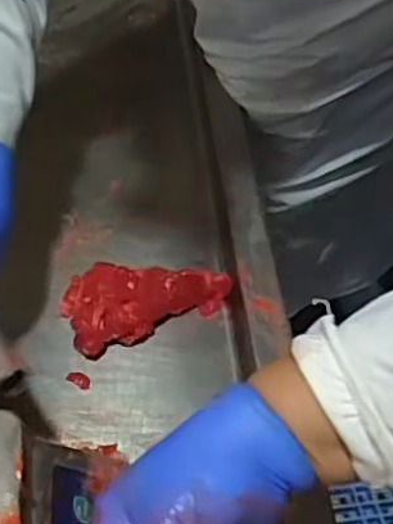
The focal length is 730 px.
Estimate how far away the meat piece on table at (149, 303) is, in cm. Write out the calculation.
Edge pixels: (72, 339), (230, 277)
Physical size ≈ 14.7 cm
Size in pixels = √((230 − 72)² + (339 − 277)²) = 170 px
Distance from the camera = focal length × physical size / size in pixels = 730 × 14.7 / 170 = 63.1 cm
